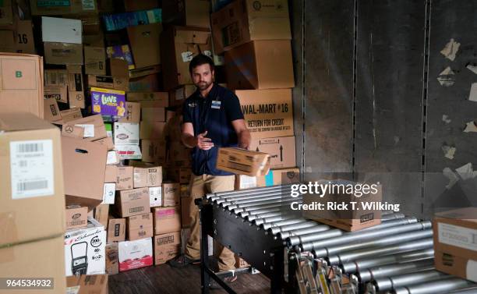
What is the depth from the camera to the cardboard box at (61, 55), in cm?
332.6
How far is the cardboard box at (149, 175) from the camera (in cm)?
333.8
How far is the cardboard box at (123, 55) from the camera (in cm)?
380.1
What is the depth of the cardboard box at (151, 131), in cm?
357.6
